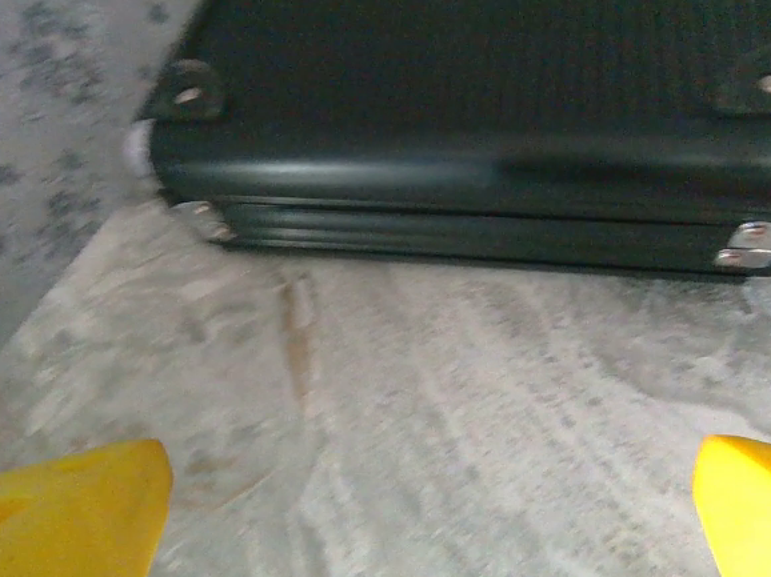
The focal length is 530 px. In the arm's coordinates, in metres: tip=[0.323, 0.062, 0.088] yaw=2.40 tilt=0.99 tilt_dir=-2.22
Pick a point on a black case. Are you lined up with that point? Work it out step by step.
Black case: at (482, 85)
Spot straight below the gripper: (464, 512)
Error right in the image: about 0.016 m
Error up in the image: about 0.098 m
Image right, in the arm's axes = (cos(yaw), sin(yaw)) = (cos(2.40), sin(2.40)) = (-0.737, 0.675)
Image up, in the arm's axes = (-sin(yaw), cos(yaw)) = (-0.675, -0.737)
Move = error right * image right + error up * image up = 0.016 * (-0.737, 0.675) + 0.098 * (-0.675, -0.737) = (-0.078, -0.061) m
New position = tip + move = (0.323, 0.062) + (-0.078, -0.061) = (0.245, 0.001) m
Distance to move = sqrt((-0.078)^2 + (-0.061)^2) = 0.099 m
Lined up (within 0.02 m)? 0.099 >= 0.02, so no
